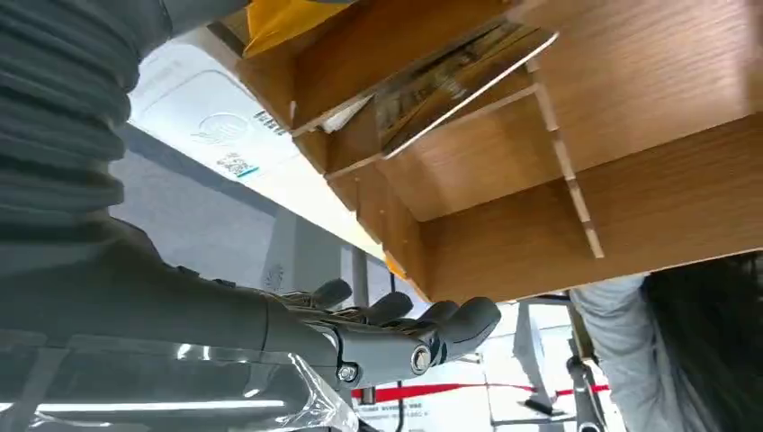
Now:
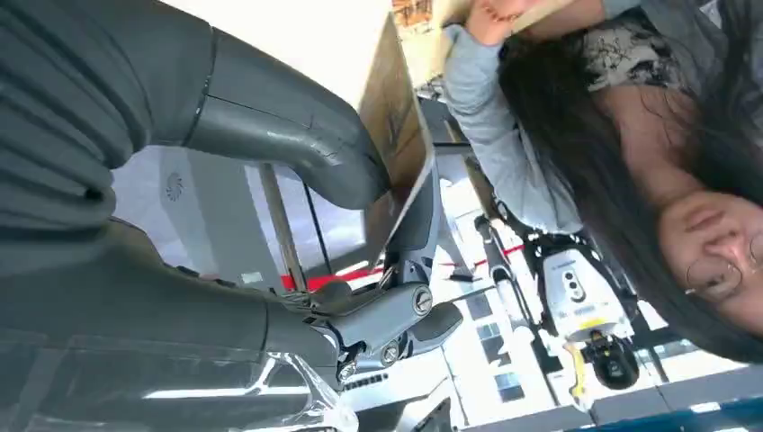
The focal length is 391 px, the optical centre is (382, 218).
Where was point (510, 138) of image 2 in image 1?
[645, 354]
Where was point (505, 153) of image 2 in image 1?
[634, 368]
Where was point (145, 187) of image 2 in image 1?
[249, 251]
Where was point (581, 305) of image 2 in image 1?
out of view
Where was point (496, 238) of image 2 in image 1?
[590, 386]
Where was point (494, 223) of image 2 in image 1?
[590, 368]
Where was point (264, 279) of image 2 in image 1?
hidden
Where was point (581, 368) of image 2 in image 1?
out of view
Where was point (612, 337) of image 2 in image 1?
out of view
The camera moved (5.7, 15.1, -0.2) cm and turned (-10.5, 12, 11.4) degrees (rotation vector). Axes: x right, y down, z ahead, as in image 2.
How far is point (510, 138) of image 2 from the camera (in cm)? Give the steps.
Same point in image 1: (645, 354)
Lens distortion: small
Corrected for the turn = (645, 354) rotated by (10.5, -12, -11.4) degrees = (545, 229)
Shift in y = 229 - 138 = 91 px
Pixels from centre = 229 - 218 = 11 px
Depth = (focal length * move down - pixels from centre * move ahead) / shift = (391 * 15.1 - 11 * (-0.2)) / 91 = (5904.1 - (-2.2)) / 91 = 5906.3 / 91 = 64.9 cm
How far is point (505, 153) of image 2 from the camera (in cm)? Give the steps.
Same point in image 1: (634, 368)
Lens distortion: small
Corrected for the turn = (634, 368) rotated by (10.5, -12, -11.4) degrees = (538, 243)
Shift in y = 243 - 153 = 90 px
Pixels from centre = 243 - 218 = 25 px
Depth = (focal length * move down - pixels from centre * move ahead) / shift = (391 * 15.1 - 25 * (-0.2)) / 90 = (5904.1 - (-5)) / 90 = 5909.1 / 90 = 65.7 cm
